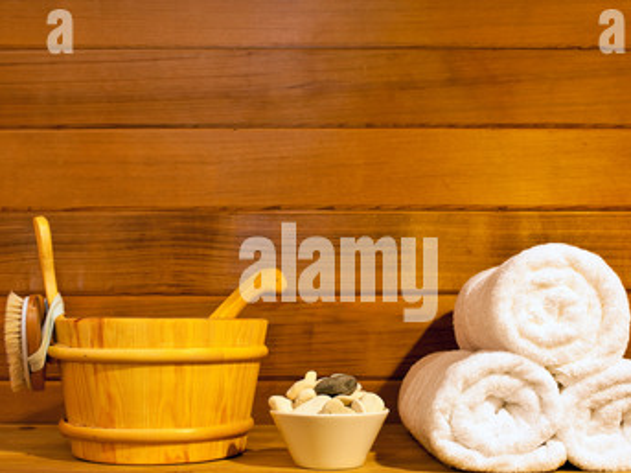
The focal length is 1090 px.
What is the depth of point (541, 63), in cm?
164.0
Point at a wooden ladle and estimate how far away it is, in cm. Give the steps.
Position in the image: (251, 291)
Endpoints: (210, 317), (282, 273)
Size in pixels = sqrt((282 - 210)^2 + (317 - 273)^2) = 84 px
Physical size ≈ 10.7 cm
Distance from the camera = focal length * physical size / size in pixels = 1090 * 10.7 / 84 = 138.8 cm
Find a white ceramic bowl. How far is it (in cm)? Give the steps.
Position in the image: (330, 437)
Endpoints: (282, 435), (374, 437)
Size in pixels = sqrt((374 - 282)^2 + (437 - 435)^2) = 92 px
Physical size ≈ 10.5 cm
Distance from the camera = focal length * physical size / size in pixels = 1090 * 10.5 / 92 = 124.4 cm
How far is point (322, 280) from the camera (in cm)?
161.4
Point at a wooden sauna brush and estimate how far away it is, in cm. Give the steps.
Position in the image: (24, 341)
Endpoints: (24, 299), (24, 389)
Size in pixels = 389 - 299 = 90 px
Physical size ≈ 11.0 cm
Distance from the camera = focal length * physical size / size in pixels = 1090 * 11.0 / 90 = 133.2 cm
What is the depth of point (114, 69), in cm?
162.4
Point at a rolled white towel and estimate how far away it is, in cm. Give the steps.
Position in the image: (547, 310)
Endpoints: (457, 302), (630, 319)
Size in pixels = sqrt((630 - 457)^2 + (319 - 302)^2) = 174 px
Physical size ≈ 20.0 cm
Distance from the camera = focal length * physical size / size in pixels = 1090 * 20.0 / 174 = 125.3 cm
